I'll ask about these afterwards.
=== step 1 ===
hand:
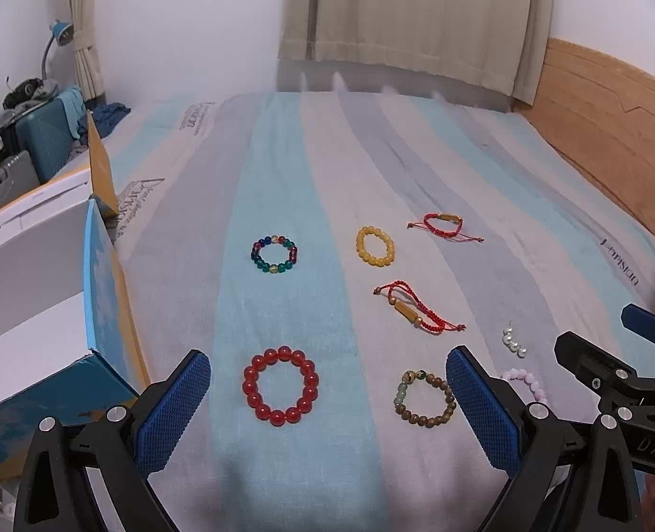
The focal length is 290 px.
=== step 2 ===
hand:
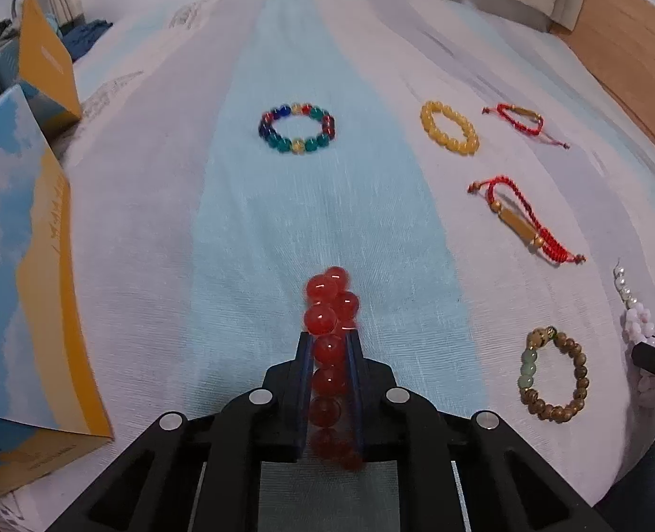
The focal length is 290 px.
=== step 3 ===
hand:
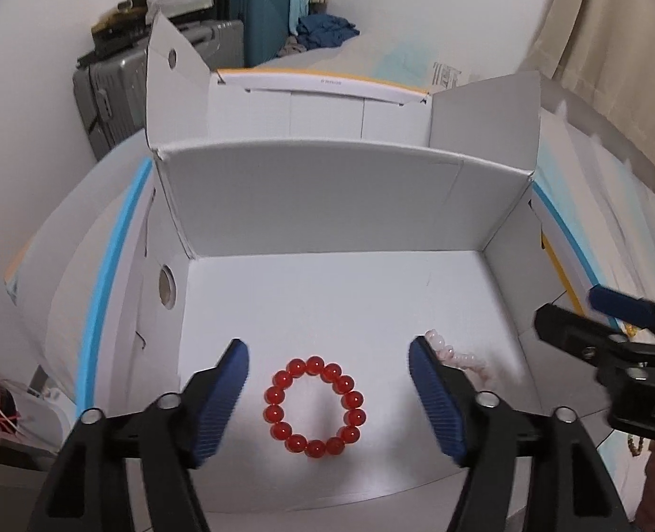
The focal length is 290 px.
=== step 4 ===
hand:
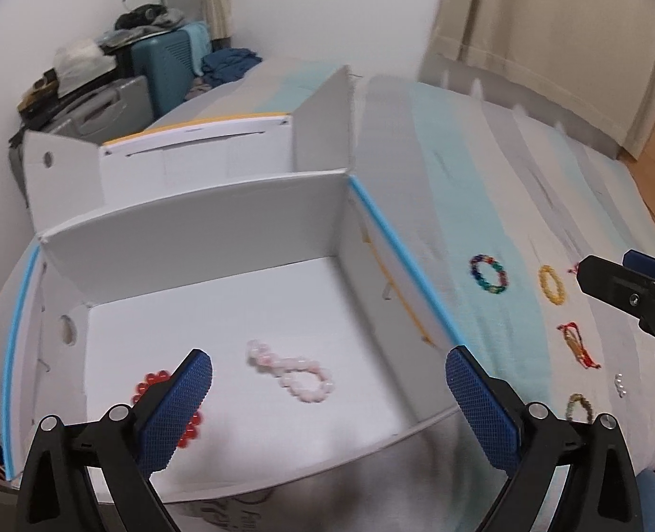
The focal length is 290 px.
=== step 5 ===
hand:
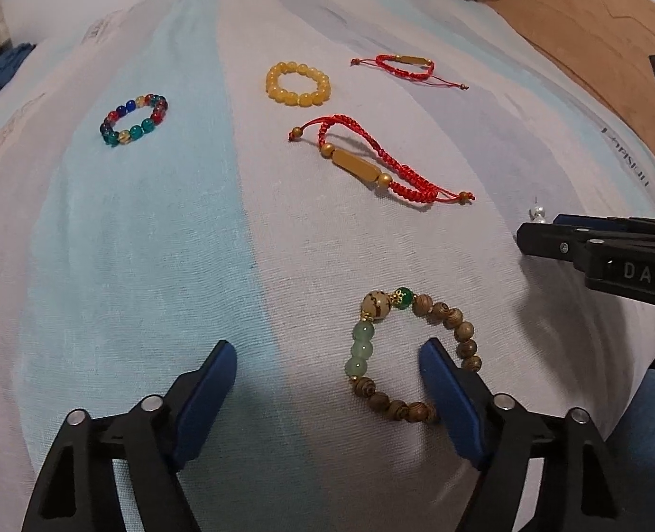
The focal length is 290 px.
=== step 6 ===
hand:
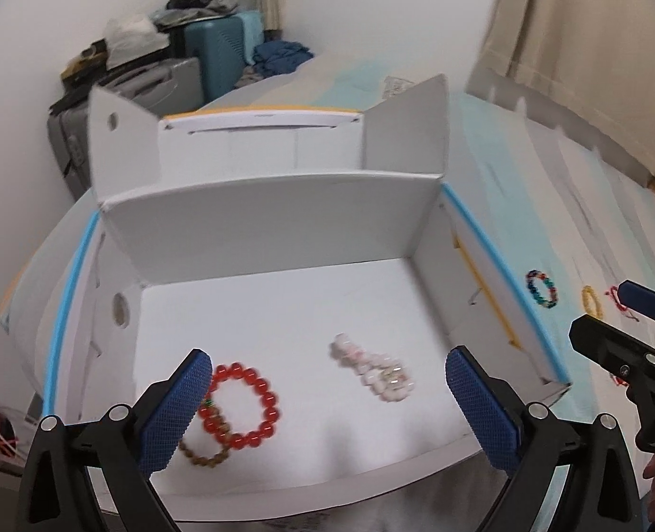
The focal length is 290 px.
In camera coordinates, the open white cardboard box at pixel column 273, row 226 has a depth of 27.4 cm.
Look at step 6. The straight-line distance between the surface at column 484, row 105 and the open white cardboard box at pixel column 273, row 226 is 109.5 cm.
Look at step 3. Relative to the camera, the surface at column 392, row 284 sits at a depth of 27.3 cm.
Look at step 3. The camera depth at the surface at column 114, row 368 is 10.4 cm.
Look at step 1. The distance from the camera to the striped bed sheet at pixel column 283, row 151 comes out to 65.3 cm.
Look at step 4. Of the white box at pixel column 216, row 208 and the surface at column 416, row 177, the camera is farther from the surface at column 416, row 177.
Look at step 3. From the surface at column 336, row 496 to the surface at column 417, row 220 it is 24.5 cm.
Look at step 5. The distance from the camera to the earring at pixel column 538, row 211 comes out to 16.5 cm.
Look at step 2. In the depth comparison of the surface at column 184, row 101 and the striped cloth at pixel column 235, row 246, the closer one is the striped cloth at pixel column 235, row 246.
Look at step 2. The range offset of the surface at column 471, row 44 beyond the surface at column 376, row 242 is 31.2 cm.
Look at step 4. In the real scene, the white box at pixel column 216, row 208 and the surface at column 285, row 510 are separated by 28.4 cm, point to point.
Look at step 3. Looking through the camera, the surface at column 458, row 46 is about 82.6 cm away.
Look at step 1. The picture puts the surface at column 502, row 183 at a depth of 63.0 cm.
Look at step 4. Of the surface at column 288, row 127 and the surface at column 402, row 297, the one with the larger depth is the surface at column 288, row 127.
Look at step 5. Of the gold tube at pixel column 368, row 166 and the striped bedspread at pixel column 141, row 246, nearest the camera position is the striped bedspread.
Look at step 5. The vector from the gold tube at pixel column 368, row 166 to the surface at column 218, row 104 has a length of 12.8 cm.
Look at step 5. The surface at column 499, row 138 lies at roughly 20.9 cm from the camera.
